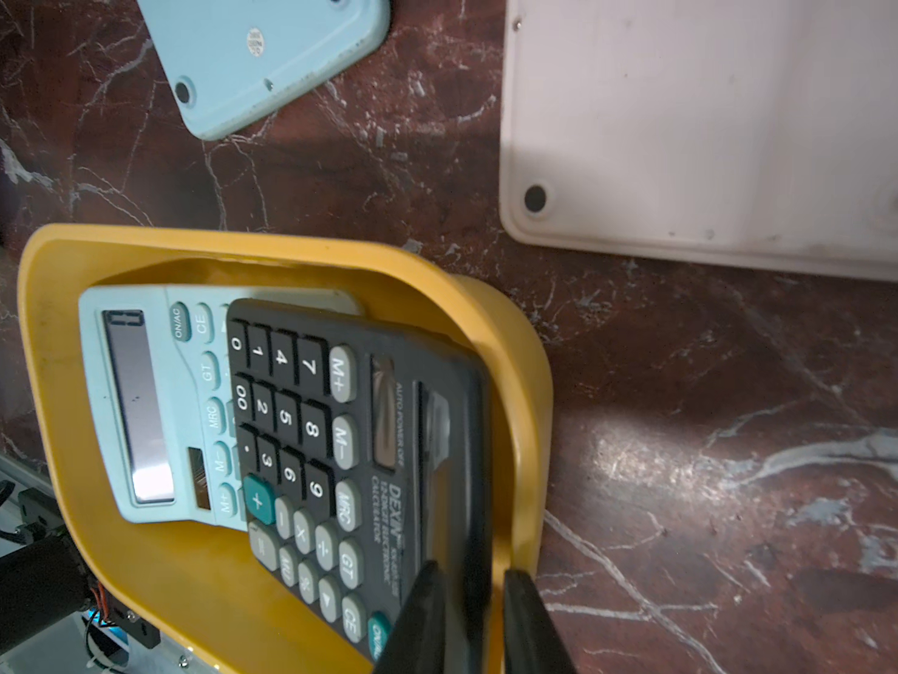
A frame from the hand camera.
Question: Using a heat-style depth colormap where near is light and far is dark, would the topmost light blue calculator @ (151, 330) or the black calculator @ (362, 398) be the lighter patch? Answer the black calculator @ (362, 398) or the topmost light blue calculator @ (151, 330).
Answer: the black calculator

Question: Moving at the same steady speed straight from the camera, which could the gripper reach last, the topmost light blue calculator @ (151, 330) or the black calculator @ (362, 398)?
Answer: the topmost light blue calculator

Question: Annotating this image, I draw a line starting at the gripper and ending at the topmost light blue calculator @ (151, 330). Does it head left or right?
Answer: left

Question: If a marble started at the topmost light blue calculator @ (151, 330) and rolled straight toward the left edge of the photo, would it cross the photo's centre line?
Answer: no

